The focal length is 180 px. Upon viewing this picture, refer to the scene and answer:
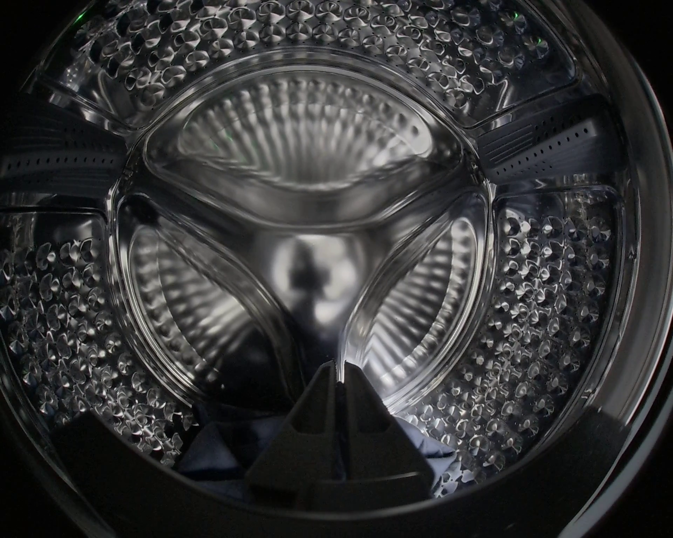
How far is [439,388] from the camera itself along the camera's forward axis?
216 millimetres

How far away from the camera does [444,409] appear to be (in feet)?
0.620

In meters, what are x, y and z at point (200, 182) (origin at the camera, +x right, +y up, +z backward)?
(-0.131, 0.084, -0.141)

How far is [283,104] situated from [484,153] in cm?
21.1

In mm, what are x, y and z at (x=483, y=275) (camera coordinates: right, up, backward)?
(215, -10, -219)

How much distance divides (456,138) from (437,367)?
0.316m

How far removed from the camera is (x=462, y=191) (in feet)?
0.591

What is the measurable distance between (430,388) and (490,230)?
245 millimetres

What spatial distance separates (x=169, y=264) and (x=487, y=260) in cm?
41.1

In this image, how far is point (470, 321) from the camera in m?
0.227

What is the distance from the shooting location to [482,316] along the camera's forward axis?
0.213 meters

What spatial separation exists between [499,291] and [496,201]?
0.124m

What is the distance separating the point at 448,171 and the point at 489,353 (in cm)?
23.9

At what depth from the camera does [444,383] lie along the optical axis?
21.5cm

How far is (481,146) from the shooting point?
5.85 inches

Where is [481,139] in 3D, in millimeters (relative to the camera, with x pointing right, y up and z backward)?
(170, 151, -146)

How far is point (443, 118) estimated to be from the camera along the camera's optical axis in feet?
0.530

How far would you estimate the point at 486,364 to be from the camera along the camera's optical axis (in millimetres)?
180
